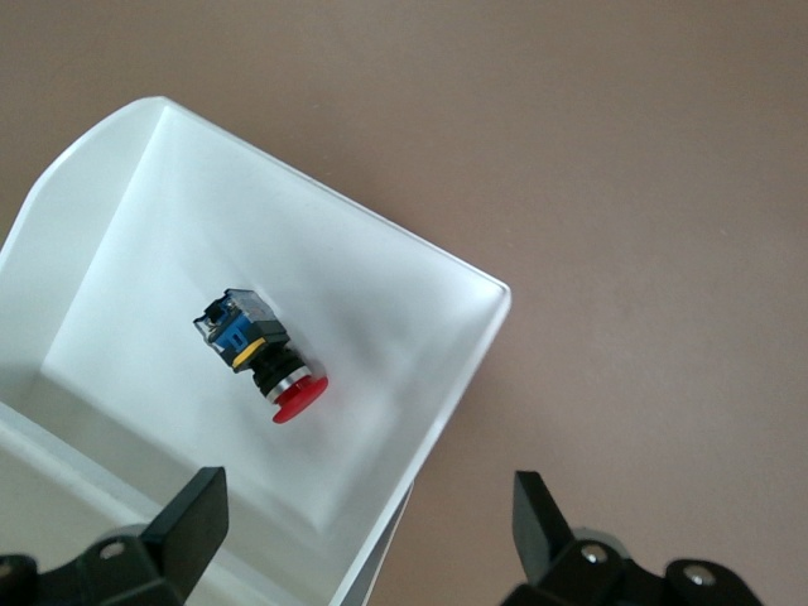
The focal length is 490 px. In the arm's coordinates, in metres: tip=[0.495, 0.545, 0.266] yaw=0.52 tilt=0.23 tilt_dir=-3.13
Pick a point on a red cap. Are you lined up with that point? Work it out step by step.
Red cap: at (307, 390)
Where the gripper would land: (428, 405)
Gap right in the image ≈ -0.066 m
Gap up in the image ≈ 0.011 m
Image right, in the arm's axes = (cos(yaw), sin(yaw)) = (cos(0.52), sin(0.52)) = (0.868, 0.497)
Image up, in the arm's axes = (-sin(yaw), cos(yaw)) = (-0.497, 0.868)
Move = gap right × image right + gap up × image up = -0.066 × (0.868, 0.497) + 0.011 × (-0.497, 0.868) = (-0.063, -0.023) m
New position = tip + move = (0.495, 0.545) + (-0.063, -0.023) = (0.432, 0.522) m
Length of the move = √((-0.063)² + (-0.023)²) = 0.067 m
Lined up (within 0.02 m)? 0.067 ≥ 0.02, so no
